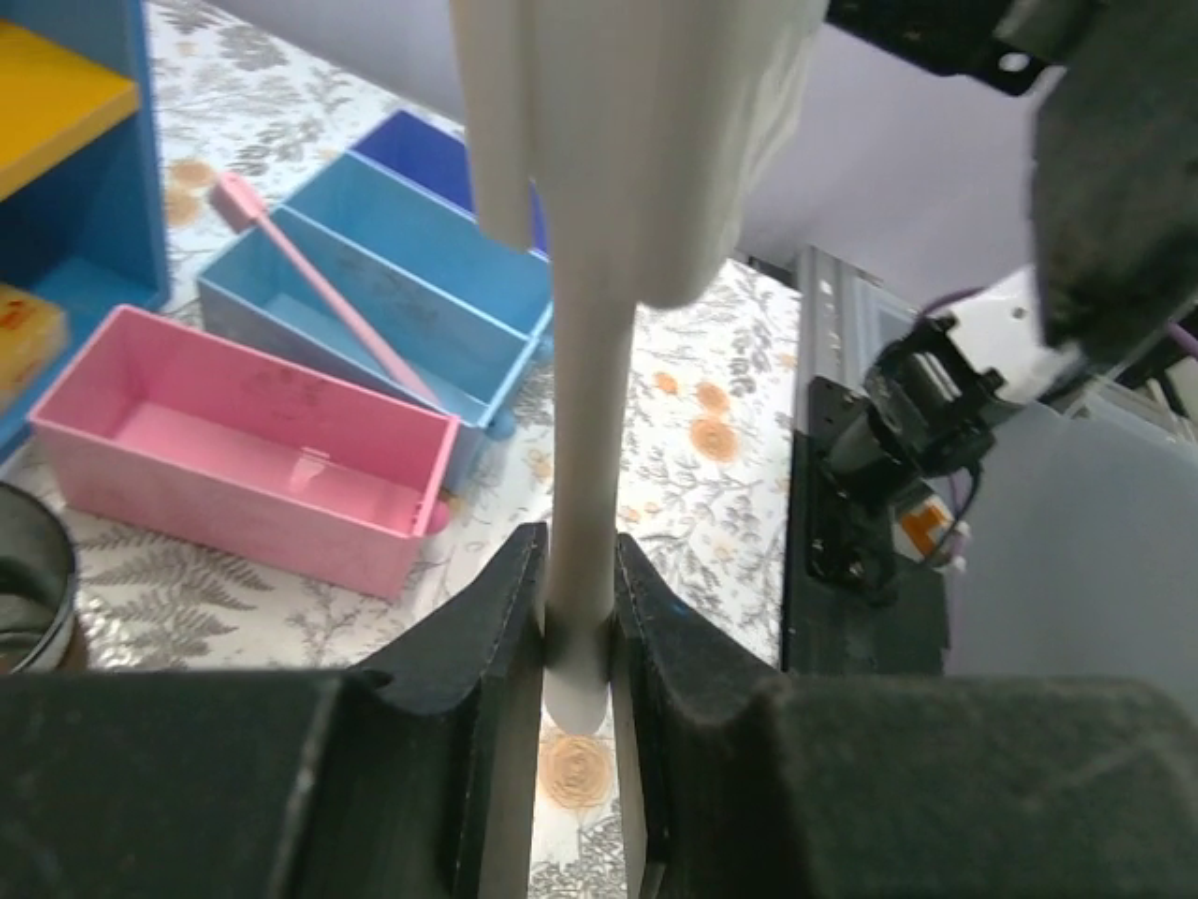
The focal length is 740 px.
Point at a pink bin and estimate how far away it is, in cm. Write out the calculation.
Pixel: (189, 435)
Edges: (210, 546), (274, 360)
Apparent size = √((274 - 210)² + (546 - 360)²) = 197 px
Physical size ≈ 9.6 cm
Distance from the camera = focal length × physical size / apparent size = 740 × 9.6 / 197 = 36.1 cm
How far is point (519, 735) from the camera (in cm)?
8.4
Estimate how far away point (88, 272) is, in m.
0.415
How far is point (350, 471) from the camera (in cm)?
41.2
